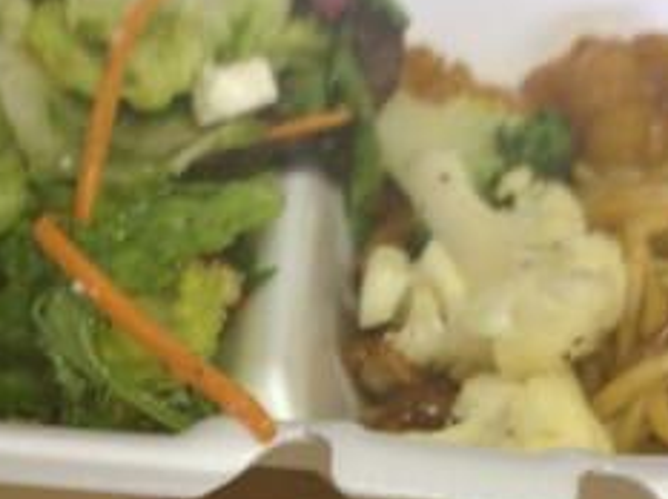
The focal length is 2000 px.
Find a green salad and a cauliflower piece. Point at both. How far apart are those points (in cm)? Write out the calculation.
Green salad: pixel (24, 153), depth ≈ 38.6 cm
Cauliflower piece: pixel (500, 276), depth ≈ 40.1 cm
Difference across the image ≈ 9.5 cm
Depth difference = 40.1 - 38.6 = 1.5 cm
Total distance = √(difference across the image² + depth difference²) = √(9.5² + 1.5²) = 9.6 cm
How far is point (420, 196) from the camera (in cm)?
42.0
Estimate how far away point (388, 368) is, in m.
0.396
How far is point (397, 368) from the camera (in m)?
0.396
